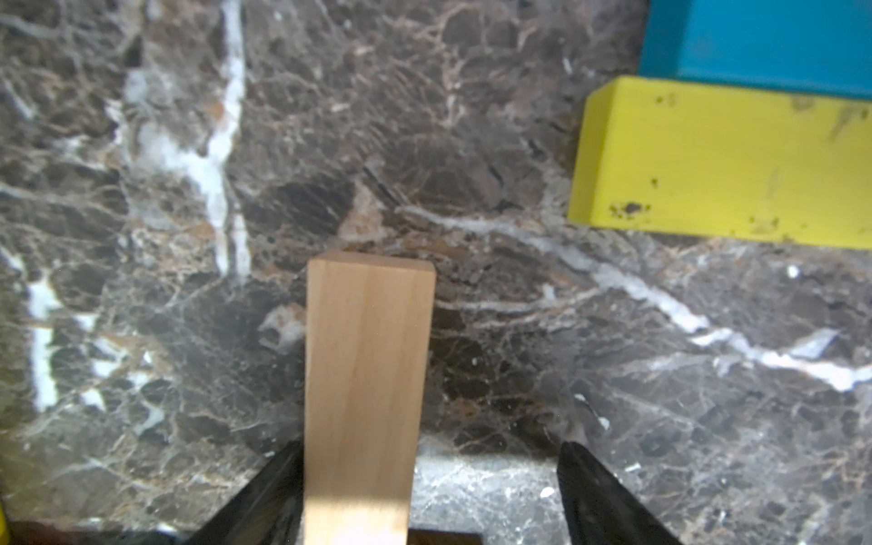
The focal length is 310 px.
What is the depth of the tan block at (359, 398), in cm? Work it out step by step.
Real size ≈ 2.9 cm
Opposite edges: (304, 397), (422, 400)
Size in the image = √((422 − 304)² + (400 − 397)²) = 118 px
Depth = focal length × real size ÷ size in the image = 310 × 2.9 ÷ 118 = 7.6 cm
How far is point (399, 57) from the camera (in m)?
0.07
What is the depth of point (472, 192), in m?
0.08
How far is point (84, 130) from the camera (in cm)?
7.5
